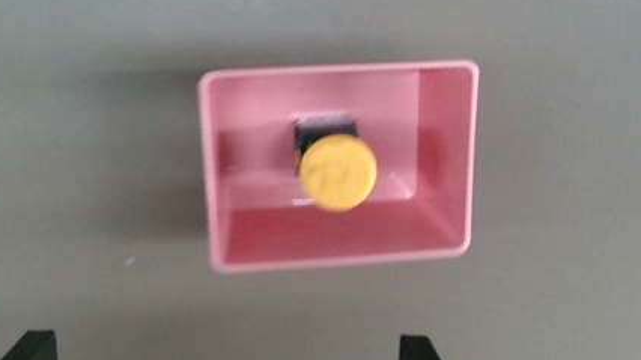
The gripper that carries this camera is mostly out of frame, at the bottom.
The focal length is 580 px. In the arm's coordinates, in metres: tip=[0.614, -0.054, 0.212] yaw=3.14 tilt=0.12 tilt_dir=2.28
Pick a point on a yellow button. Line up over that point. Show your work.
Yellow button: pixel (339, 166)
Going straight down, the gripper lands at: (224, 164)
Offset right in the image ≈ 0.057 m
Offset up in the image ≈ 0.017 m
Image right, in the arm's axes = (cos(yaw), sin(yaw)) = (cos(3.14), sin(3.14)) = (-1.000, 0.002)
Image up, in the arm's axes = (-sin(yaw), cos(yaw)) = (-0.002, -1.000)
Move = offset right × image right + offset up × image up = 0.057 × (-1.000, 0.002) + 0.017 × (-0.002, -1.000) = (-0.057, -0.017) m
New position = tip + move = (0.614, -0.054) + (-0.057, -0.017) = (0.557, -0.071) m
Length of the move = √((-0.057)² + (-0.017)²) = 0.059 m
Lined up to begin with (within 0.02 m)? 0.059 ≥ 0.02, so no
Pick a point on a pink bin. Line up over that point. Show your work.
Pink bin: pixel (413, 109)
Going straight down, the gripper lands at: (224, 164)
Offset right in the image ≈ 0.120 m
Offset up in the image ≈ 0.032 m
Image right, in the arm's axes = (cos(yaw), sin(yaw)) = (cos(3.14), sin(3.14)) = (-1.000, 0.002)
Image up, in the arm's axes = (-sin(yaw), cos(yaw)) = (-0.002, -1.000)
Move = offset right × image right + offset up × image up = 0.120 × (-1.000, 0.002) + 0.032 × (-0.002, -1.000) = (-0.120, -0.032) m
New position = tip + move = (0.614, -0.054) + (-0.120, -0.032) = (0.494, -0.086) m
Length of the move = √((-0.120)² + (-0.032)²) = 0.124 m
Lined up to begin with (within 0.02 m)? 0.124 ≥ 0.02, so no
